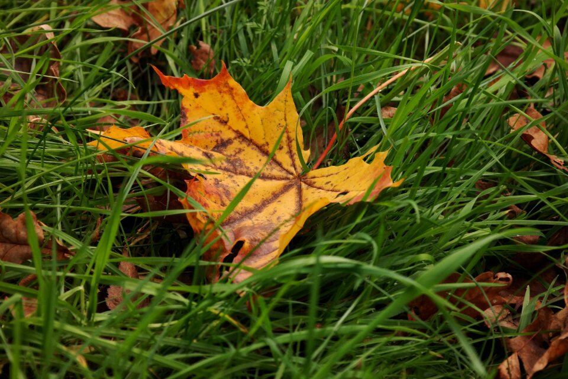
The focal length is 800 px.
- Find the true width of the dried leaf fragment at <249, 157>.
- 4.9 inches
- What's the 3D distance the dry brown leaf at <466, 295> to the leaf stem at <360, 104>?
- 4.3 inches
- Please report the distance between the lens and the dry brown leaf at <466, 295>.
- 14.3 inches
